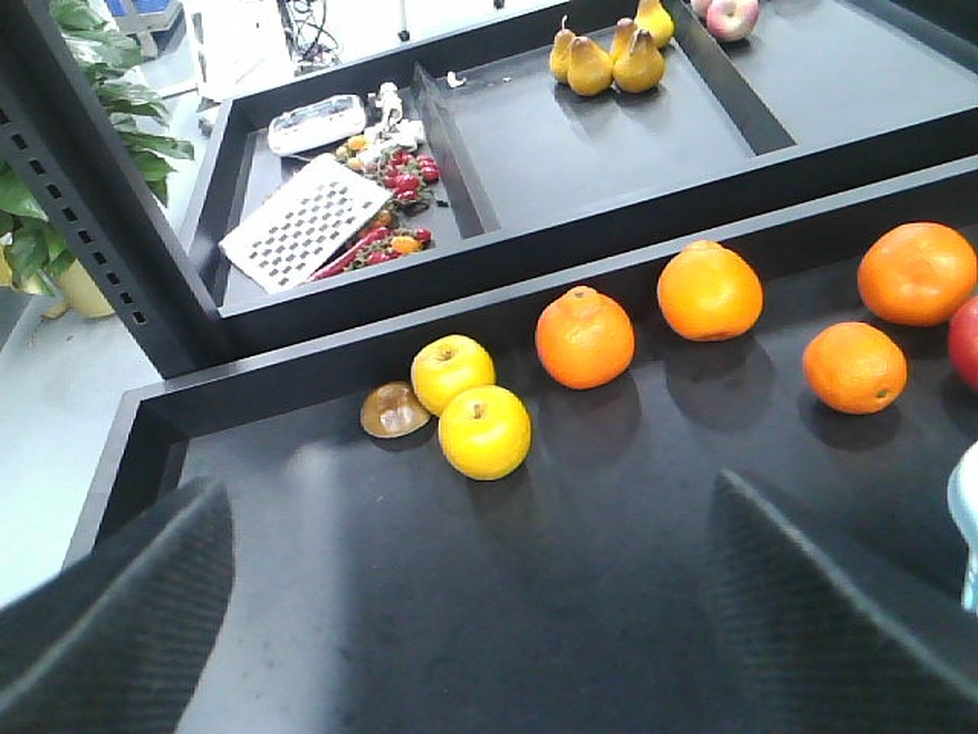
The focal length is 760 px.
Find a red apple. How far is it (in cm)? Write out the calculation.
Position in the image: (963, 337)
Opposite edges: (963, 305), (963, 379)
Apparent size = 379 - 305 = 74 px
Real size ≈ 6.0 cm
Distance = focal length · real size / apparent size = 760 · 6.0 / 74 = 61.6 cm
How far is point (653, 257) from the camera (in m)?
0.765
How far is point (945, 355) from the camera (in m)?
0.672
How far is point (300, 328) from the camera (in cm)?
88.9
